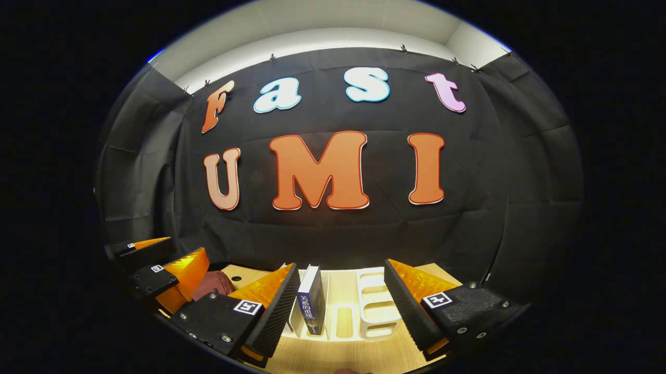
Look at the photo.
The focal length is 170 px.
(1) Report the depth value at point <328, 69>. Give it in m.
Solution: Around 0.526 metres.
(2) Tell me the distance from the viewpoint to the spot located at <213, 283>. Give it in m.
Solution: Around 0.382 metres.
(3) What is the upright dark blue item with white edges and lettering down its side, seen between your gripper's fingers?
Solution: A book
(4) Calculate the distance from the spot located at <213, 283> to the dark blue book located at <311, 301>. Give it in m.
Solution: Around 0.407 metres.
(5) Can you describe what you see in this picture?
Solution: Through a fisheye view, black and orange gripper fingers reach toward a wooden table with a dark blue book and a pale organizer, in front of a black curtain with large letters spelling "Fast UMI".
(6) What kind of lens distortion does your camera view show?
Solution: Strong fisheye distortion
(7) what depth is the dark blue book located at <311, 301> at
Give it in m.
Solution: Around 0.272 metres.
